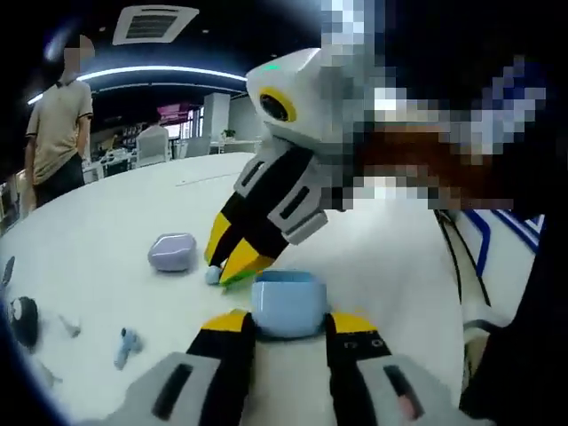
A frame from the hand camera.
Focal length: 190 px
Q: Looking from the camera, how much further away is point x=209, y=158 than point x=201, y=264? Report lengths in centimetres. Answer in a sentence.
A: Point x=209, y=158 is 72.5 centimeters farther back.
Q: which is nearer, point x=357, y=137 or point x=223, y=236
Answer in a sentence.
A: It's point x=357, y=137.
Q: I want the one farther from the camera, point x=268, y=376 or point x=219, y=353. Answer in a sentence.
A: It would be point x=268, y=376.
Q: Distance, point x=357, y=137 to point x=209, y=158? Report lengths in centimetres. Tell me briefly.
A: roughly 97.1 centimeters
